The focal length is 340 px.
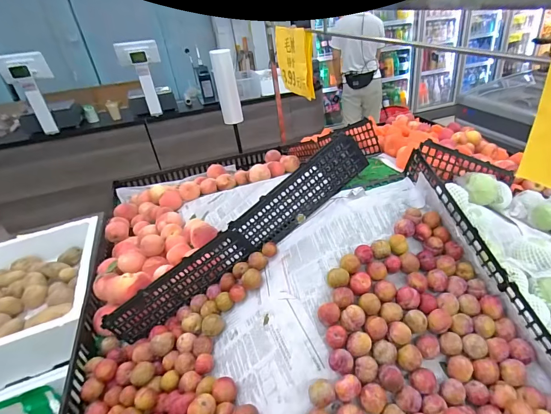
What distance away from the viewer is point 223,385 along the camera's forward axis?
0.64 metres

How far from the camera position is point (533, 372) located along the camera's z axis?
0.59 m

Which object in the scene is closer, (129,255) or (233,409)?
(233,409)

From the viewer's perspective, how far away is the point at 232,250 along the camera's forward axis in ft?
2.79

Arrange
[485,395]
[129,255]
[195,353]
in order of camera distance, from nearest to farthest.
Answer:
[485,395] < [195,353] < [129,255]

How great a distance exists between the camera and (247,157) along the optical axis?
1681 mm

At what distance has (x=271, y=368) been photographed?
64.0 cm

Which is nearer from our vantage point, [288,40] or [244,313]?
[244,313]

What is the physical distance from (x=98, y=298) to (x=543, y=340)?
1027mm

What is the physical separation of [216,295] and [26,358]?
0.63 metres

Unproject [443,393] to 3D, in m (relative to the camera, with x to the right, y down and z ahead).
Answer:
(0.296, 0.327, 0.561)

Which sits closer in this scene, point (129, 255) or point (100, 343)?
point (100, 343)

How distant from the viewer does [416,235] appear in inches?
29.58

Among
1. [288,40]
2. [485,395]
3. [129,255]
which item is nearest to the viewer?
[485,395]

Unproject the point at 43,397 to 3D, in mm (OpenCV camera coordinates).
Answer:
(-678, 561, 1076)

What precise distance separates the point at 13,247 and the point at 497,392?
1691mm

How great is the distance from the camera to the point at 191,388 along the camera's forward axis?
67.0 cm

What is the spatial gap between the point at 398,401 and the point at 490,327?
0.23m

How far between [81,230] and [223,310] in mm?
1136

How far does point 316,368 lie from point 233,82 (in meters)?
1.32

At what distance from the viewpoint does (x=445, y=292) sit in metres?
0.67

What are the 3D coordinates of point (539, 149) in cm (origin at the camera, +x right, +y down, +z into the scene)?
(33.1, -7.2, 38.7)

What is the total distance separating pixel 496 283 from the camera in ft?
2.10
